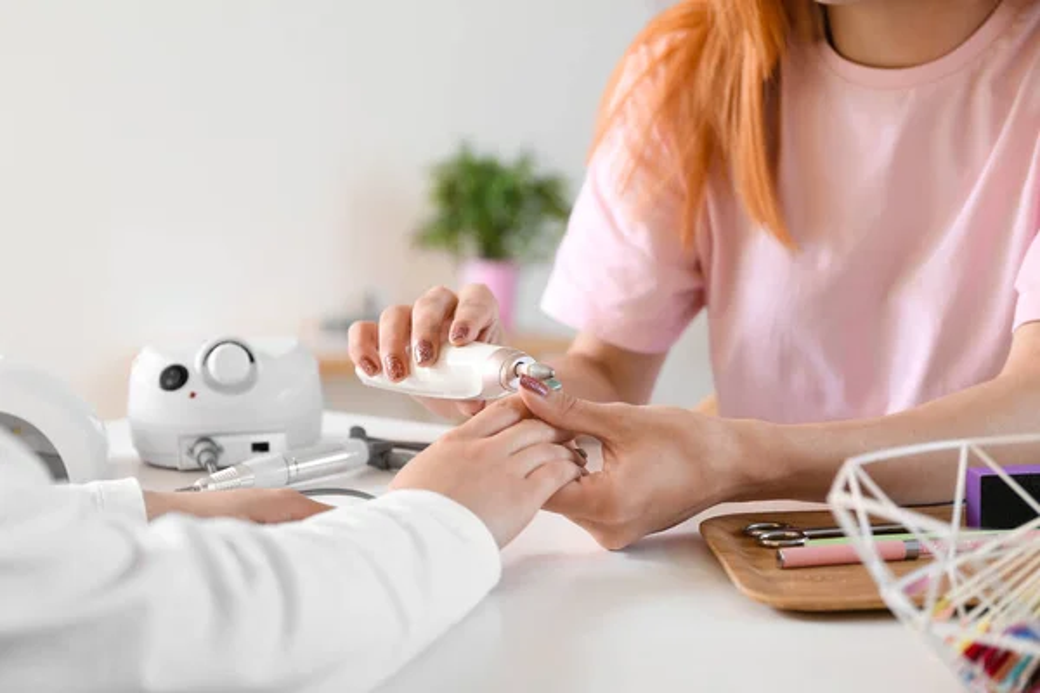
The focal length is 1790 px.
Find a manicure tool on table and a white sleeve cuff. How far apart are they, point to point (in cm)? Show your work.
Manicure tool on table: at (311, 463), depth ~ 128.0 cm
White sleeve cuff: at (449, 520), depth ~ 99.0 cm
Gap across the image ~ 11.2 cm
Depth gap = 128.0 - 99.0 = 29.0 cm
Distance = sqrt(gap across the image**2 + depth gap**2) = sqrt(11.2**2 + 29.0**2) = 31.1 cm
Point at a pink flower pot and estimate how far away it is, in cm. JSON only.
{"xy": [494, 283], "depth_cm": 268.6}
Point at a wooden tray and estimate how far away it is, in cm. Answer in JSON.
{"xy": [798, 581], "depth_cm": 101.9}
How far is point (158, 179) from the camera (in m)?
2.469
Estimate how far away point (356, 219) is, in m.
2.702
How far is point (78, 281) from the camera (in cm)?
240.4
